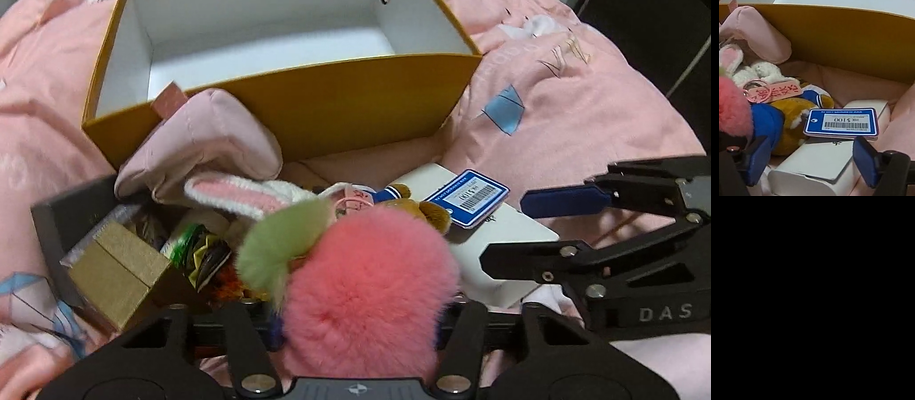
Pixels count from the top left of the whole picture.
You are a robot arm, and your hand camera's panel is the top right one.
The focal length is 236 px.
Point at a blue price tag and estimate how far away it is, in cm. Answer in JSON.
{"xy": [841, 123], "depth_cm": 19.2}
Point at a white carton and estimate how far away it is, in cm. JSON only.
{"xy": [827, 167], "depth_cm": 15.5}
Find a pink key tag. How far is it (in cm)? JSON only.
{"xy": [772, 93], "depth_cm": 22.6}
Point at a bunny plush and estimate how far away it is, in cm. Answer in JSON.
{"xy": [750, 68], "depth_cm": 26.2}
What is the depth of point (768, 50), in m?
0.280
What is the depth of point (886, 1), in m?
0.362
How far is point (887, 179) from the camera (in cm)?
7.3
